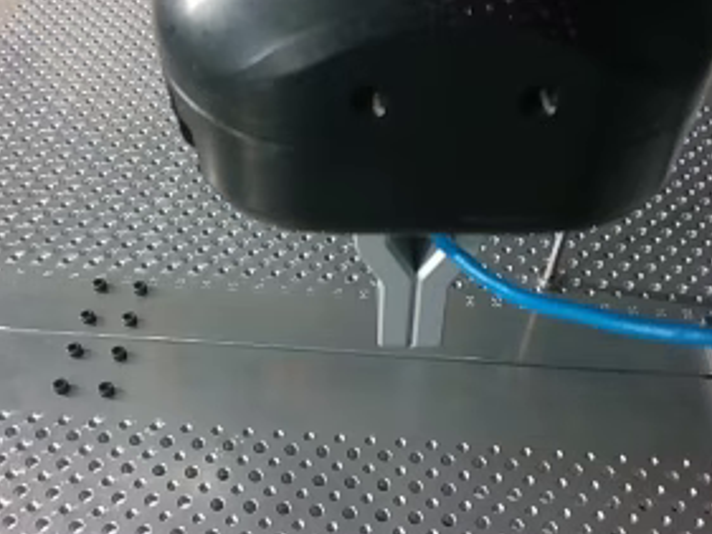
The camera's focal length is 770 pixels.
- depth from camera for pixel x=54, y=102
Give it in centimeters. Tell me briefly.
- In camera coordinates, pixel x=54, y=102 has a depth of 72.7 cm.
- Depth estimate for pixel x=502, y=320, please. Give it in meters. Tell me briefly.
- The distance between the lens and pixel x=502, y=320 is 0.564 m.
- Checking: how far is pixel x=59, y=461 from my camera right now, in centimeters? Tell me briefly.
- The depth of pixel x=59, y=461 is 48.0 cm.
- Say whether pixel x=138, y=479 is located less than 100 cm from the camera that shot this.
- yes
